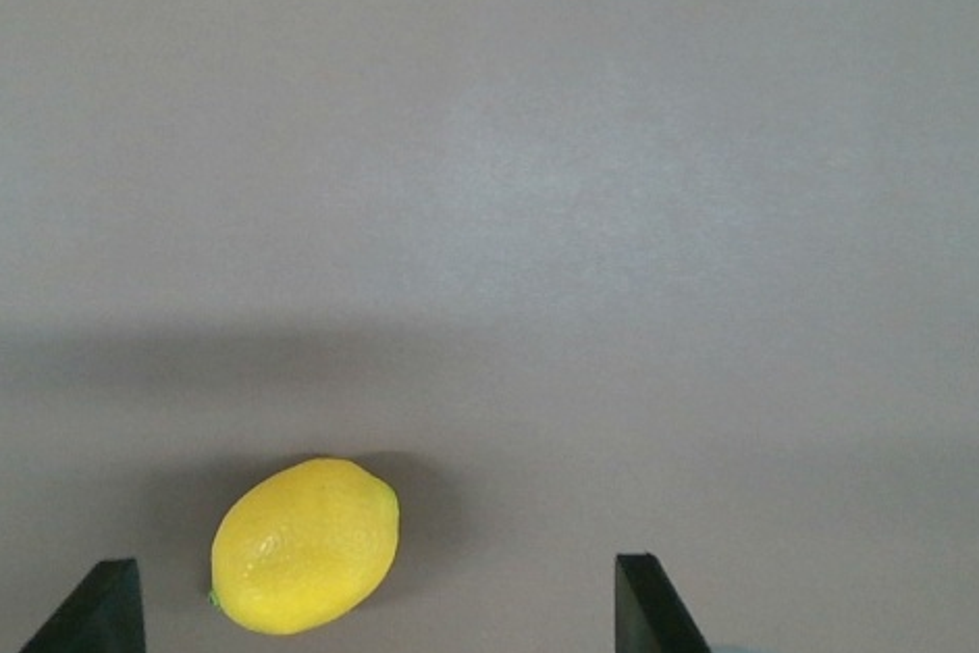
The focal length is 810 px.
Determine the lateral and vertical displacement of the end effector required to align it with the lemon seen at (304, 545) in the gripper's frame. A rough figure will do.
left: 0.04m, down: 0.07m
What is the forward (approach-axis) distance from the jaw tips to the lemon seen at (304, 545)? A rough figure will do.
about 0.15m
